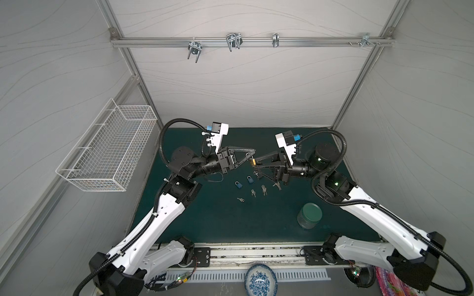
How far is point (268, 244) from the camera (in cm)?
79.8
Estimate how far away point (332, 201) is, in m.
0.492
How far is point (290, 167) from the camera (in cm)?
49.6
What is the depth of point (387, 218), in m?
0.435
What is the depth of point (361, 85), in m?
0.998
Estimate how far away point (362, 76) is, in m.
0.962
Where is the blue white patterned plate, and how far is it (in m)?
(261, 279), 0.696 m
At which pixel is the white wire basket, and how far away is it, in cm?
(106, 157), 69.6 cm
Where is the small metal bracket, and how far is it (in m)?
(275, 41), 0.799 m
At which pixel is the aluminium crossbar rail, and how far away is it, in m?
(116, 41), 0.783 m
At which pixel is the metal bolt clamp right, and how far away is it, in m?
(366, 39), 0.782 m
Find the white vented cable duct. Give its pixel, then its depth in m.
(176, 278), 0.701 m
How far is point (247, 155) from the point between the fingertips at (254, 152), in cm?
2.0
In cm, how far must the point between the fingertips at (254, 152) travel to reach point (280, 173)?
9.7
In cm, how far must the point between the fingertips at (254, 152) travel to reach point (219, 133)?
11.8
